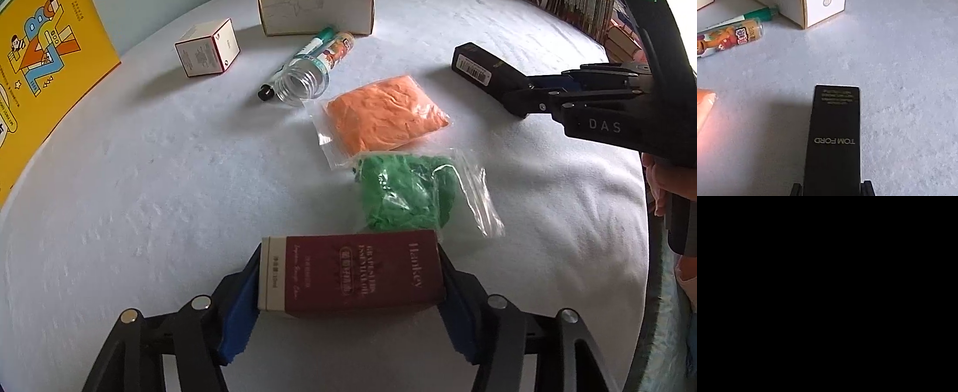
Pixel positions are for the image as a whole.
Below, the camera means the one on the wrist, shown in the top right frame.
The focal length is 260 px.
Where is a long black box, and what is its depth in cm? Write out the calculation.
Pixel: (832, 156)
Edge pixels: (805, 160), (860, 164)
Span in the image = sqrt((860 - 805)^2 + (164 - 160)^2) = 55 px
True span: about 2.5 cm
Depth = focal length * true span / span in the image = 260 * 2.5 / 55 = 11.8 cm
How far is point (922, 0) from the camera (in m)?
0.248
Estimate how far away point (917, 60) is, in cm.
18.9
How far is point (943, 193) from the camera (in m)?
0.131
